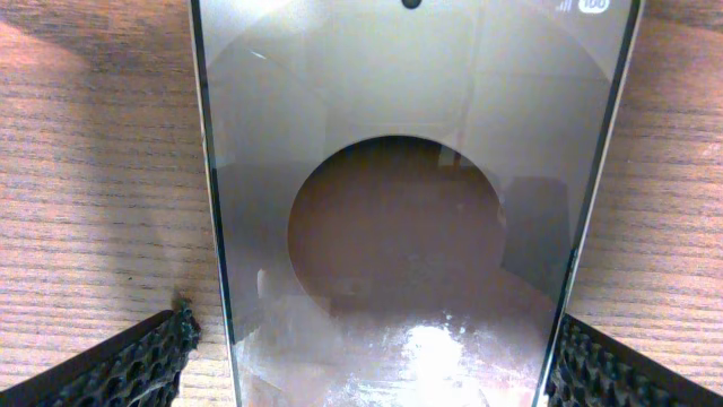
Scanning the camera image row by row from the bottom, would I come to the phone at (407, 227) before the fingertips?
No.

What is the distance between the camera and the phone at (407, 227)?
Around 75 mm.

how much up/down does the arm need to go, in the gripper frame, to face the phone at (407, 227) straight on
Up: 35 mm.

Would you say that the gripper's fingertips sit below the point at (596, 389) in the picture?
No.

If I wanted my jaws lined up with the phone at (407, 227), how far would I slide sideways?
Right: 10 mm.

